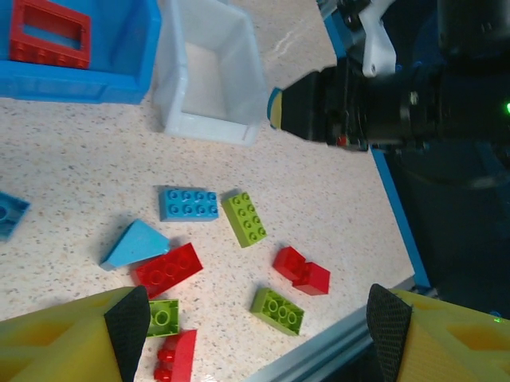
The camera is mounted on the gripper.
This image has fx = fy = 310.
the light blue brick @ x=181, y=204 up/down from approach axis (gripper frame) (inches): down by 3.7
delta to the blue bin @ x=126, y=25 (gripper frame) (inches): left by 5.4 / up by 3.2 / forward by 11.2
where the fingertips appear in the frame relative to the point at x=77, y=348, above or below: above
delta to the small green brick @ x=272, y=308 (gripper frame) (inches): right by 0.6 / down by 8.7 / forward by 7.8
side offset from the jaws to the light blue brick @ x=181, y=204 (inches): left by 3.4
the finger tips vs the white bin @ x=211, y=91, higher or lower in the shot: lower
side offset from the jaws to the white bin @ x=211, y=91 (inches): left by 2.8
